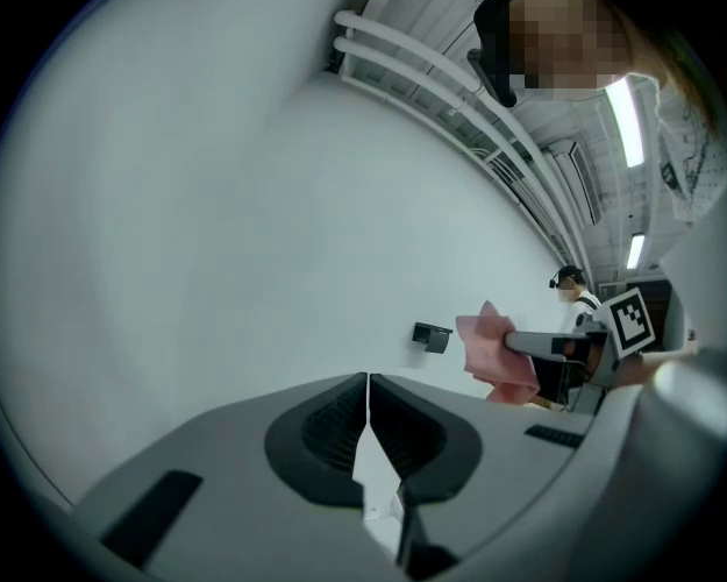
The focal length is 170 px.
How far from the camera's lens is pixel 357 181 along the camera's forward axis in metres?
0.788

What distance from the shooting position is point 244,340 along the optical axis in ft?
2.006

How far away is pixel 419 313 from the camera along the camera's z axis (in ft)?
2.864

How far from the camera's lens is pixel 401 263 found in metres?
0.849

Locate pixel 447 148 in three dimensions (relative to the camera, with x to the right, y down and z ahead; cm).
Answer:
(62.8, -108.3, 103.0)

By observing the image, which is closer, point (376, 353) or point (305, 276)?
point (305, 276)

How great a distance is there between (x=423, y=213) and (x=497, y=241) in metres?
0.753

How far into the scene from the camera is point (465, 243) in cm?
101.7

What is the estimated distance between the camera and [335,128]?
29.68 inches

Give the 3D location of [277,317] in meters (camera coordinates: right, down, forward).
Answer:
(-0.343, 0.105, 0.659)

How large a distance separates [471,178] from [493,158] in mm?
319

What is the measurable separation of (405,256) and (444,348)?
0.507 meters

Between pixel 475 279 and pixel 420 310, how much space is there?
0.494 meters

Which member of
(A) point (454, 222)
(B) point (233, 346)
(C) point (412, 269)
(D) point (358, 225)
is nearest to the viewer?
(B) point (233, 346)

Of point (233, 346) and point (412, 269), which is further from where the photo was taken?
point (412, 269)

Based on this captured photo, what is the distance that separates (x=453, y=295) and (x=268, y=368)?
100.8 centimetres

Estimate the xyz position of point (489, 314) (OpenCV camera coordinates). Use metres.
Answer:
(0.171, 0.033, 0.208)

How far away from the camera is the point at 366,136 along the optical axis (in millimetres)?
814

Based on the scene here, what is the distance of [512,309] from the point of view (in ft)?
3.925

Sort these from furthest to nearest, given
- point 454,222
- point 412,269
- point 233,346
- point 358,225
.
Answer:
point 454,222
point 412,269
point 358,225
point 233,346

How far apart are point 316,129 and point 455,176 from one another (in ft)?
3.133

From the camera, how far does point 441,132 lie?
94.4cm

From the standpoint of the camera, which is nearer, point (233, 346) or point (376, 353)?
point (233, 346)
